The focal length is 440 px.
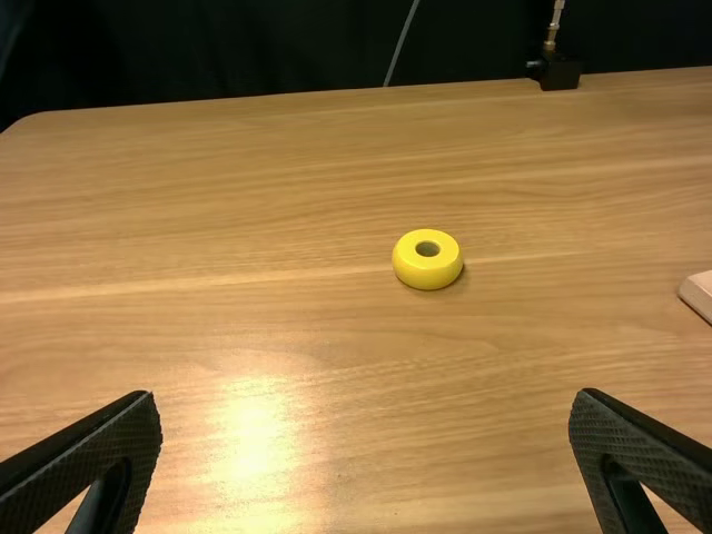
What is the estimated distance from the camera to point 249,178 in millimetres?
414

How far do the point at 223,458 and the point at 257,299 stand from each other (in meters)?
0.109

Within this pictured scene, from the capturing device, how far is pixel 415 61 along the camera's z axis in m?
0.667

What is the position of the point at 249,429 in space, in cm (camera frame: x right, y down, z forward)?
(-5.7, 8.6, 22.5)

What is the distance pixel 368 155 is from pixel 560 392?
0.290 metres

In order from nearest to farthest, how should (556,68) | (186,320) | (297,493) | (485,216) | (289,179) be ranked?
1. (297,493)
2. (186,320)
3. (485,216)
4. (289,179)
5. (556,68)

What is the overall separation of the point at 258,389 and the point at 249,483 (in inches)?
2.01

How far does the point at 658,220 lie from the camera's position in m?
0.341

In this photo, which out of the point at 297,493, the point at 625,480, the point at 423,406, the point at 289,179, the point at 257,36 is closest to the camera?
the point at 625,480

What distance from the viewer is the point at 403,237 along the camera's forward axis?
1.004ft

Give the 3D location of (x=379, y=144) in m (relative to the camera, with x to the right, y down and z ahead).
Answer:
(0.021, -0.127, 0.456)

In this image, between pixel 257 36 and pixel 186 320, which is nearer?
pixel 186 320

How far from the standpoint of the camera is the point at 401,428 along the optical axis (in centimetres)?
22.2

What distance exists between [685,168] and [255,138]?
42.6cm

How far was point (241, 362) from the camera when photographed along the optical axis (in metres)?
0.257

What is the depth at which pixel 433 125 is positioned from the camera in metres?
0.483

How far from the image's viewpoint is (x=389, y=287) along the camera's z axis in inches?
11.76

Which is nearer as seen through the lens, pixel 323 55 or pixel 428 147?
pixel 428 147

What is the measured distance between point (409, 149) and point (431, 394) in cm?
28.0

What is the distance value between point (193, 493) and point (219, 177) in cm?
29.5

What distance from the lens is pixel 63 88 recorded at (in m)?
0.635

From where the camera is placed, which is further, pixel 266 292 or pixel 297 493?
pixel 266 292

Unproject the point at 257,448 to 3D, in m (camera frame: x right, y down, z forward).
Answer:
(-0.051, 0.092, 0.217)
